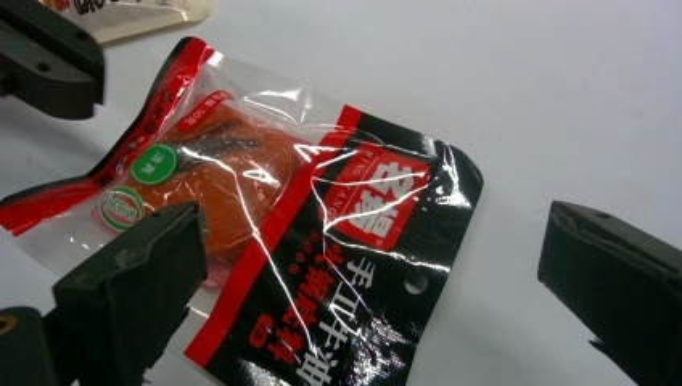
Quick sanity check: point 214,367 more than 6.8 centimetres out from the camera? Yes.
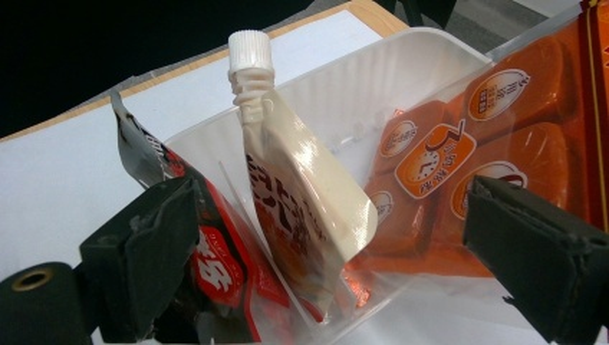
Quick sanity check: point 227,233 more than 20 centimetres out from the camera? No.
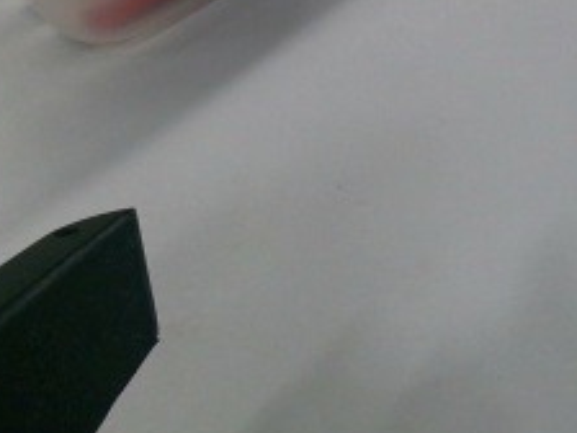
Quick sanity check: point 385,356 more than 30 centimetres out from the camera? No.
